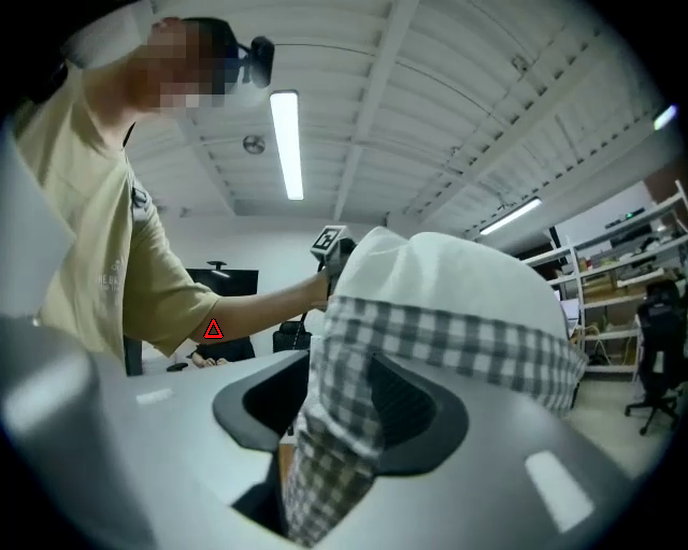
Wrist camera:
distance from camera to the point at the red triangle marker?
The depth is 27.3 cm.
